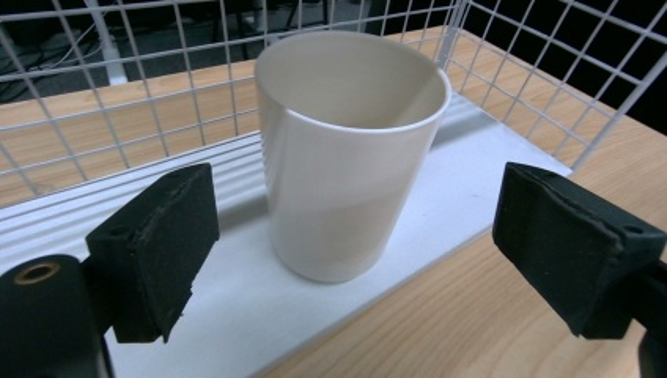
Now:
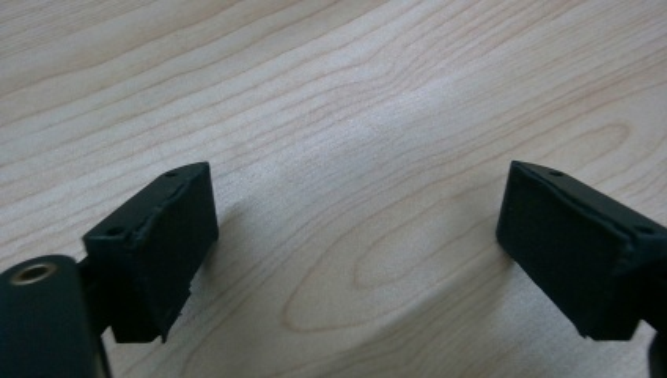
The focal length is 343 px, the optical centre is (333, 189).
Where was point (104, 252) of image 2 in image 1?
on the gripper
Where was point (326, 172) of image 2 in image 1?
out of view
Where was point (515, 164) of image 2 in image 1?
on the gripper
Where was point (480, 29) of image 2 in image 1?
out of view
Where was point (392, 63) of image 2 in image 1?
out of view
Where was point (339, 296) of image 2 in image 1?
out of view
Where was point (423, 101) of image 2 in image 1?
out of view
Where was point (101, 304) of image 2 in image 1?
on the gripper
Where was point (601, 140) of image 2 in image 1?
out of view
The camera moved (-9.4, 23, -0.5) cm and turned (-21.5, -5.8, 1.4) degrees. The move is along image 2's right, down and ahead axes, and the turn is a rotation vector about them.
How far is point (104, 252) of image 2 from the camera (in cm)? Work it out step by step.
Same point in image 1: it moves with the camera, so can't triangulate
Depth by eye: about 5.9 cm
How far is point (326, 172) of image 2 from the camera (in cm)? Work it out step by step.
Same point in image 1: out of view, so can't triangulate
Depth by eye: about 10.9 cm
